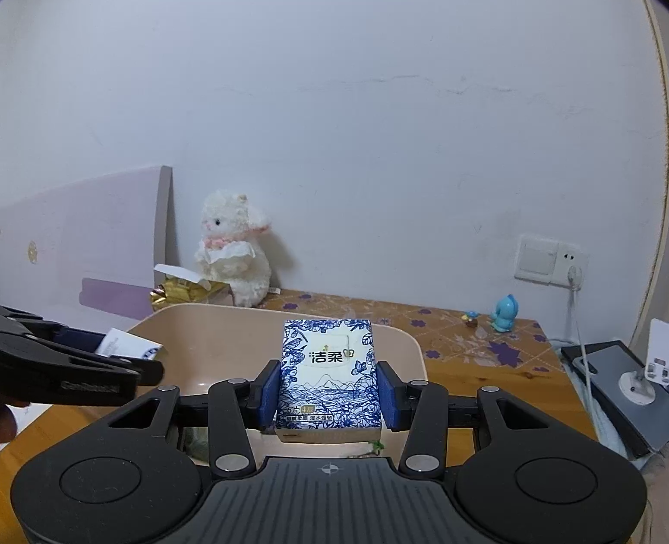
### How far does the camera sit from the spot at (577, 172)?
Around 487 mm.

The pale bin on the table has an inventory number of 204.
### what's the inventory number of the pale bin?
The pale bin's inventory number is 204.

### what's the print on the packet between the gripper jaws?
blue floral design on white

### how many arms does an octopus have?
An octopus has eight arms.

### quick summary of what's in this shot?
A black gripper holds a small patterned packet over a pale bin on a wooden table, with a white stuffed toy and a small blue figure near the wall behind.

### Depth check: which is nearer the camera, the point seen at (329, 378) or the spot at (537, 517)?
The spot at (537, 517).

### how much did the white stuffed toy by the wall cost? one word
Unknown

